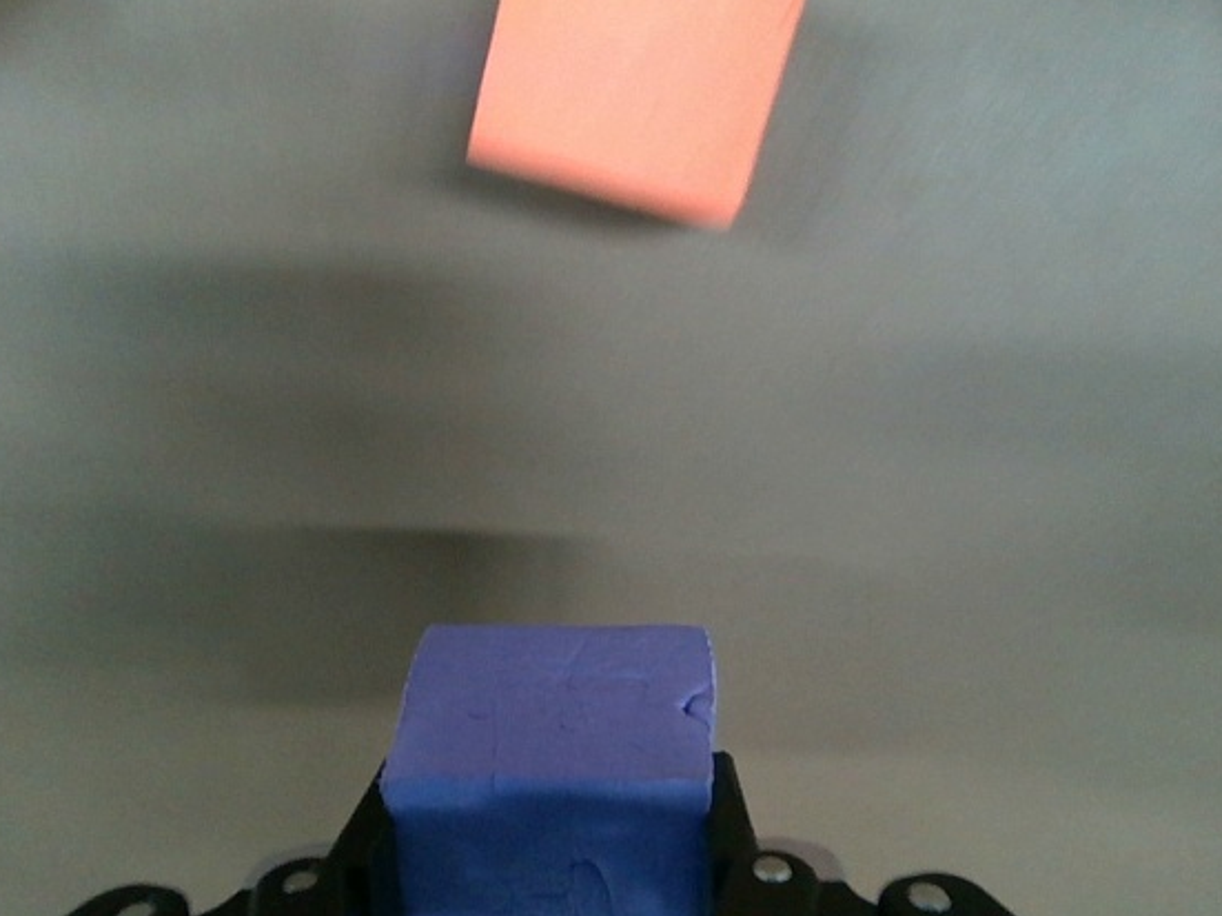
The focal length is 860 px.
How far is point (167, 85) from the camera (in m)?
0.239
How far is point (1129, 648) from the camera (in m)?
0.283
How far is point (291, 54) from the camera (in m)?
0.236
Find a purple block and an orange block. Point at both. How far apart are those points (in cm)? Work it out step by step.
Purple block: pixel (548, 799), depth ≈ 13.6 cm
Orange block: pixel (646, 76), depth ≈ 17.9 cm
Offset across the image ≈ 13.6 cm
Depth offset = 17.9 − 13.6 = 4.3 cm
Total distance = √(offset across the image² + depth offset²) = √(13.6² + 4.3²) = 14.3 cm
